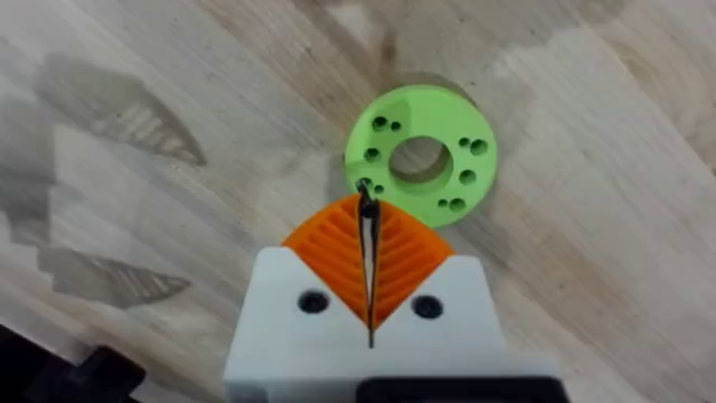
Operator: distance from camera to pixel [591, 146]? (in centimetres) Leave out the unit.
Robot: 25.4
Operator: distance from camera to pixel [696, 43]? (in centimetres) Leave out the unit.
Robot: 22.7
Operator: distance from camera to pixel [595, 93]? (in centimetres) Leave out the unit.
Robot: 24.0
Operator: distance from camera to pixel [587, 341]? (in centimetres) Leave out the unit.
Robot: 32.2
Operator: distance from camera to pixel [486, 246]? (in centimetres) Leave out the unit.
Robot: 28.6
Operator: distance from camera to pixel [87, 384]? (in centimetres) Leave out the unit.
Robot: 31.7
